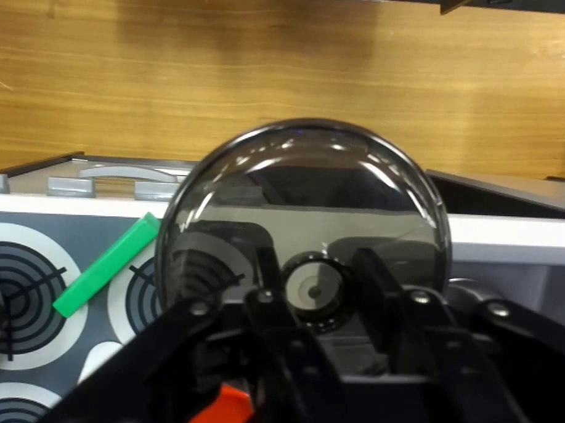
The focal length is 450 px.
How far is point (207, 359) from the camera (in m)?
0.118
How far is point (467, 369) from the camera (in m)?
0.091
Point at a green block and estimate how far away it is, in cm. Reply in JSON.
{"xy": [139, 236], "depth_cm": 31.2}
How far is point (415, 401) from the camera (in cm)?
9.0
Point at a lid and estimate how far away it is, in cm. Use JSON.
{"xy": [306, 191], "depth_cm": 17.8}
